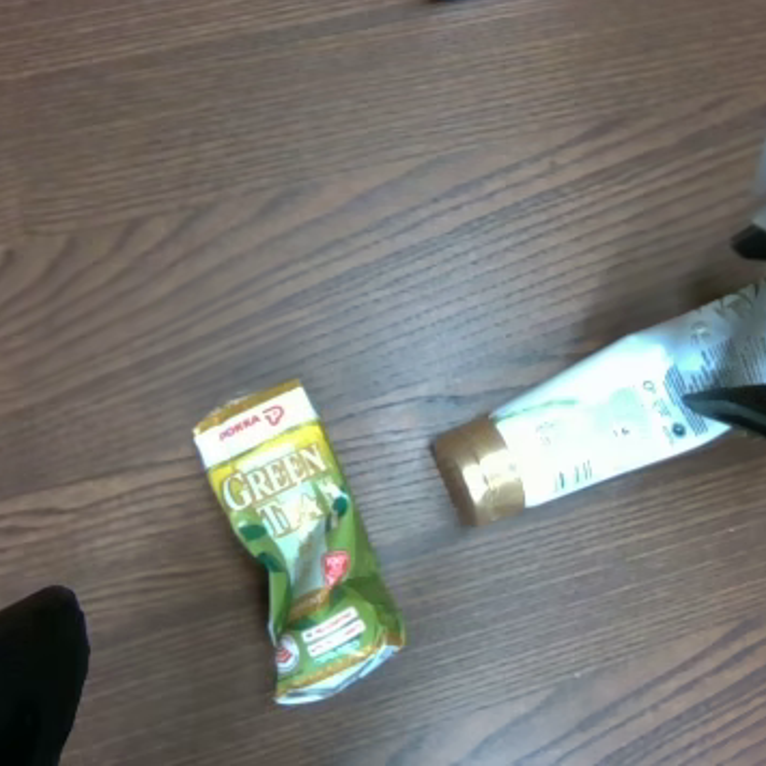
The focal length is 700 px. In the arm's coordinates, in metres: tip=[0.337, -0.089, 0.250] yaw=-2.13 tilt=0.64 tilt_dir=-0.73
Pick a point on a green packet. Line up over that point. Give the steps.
Green packet: pixel (272, 465)
Going straight down, the gripper lands at: (372, 539)
Error right in the image ≈ -0.044 m
Error up in the image ≈ 0.031 m
Image right, in the arm's axes = (cos(yaw), sin(yaw)) = (cos(-2.13), sin(-2.13)) = (-0.531, -0.848)
Image up, in the arm's axes = (-sin(yaw), cos(yaw)) = (0.848, -0.531)
Move = error right · image right + error up · image up = -0.044 · (-0.531, -0.848) + 0.031 · (0.848, -0.531) = (0.050, 0.021) m
Target = tip + move = (0.337, -0.089) + (0.050, 0.021) = (0.387, -0.068) m
Length of the move = √(0.050² + 0.021²) = 0.054 m
Already lined up (within 0.02 m)? 0.054 ≥ 0.02, so no
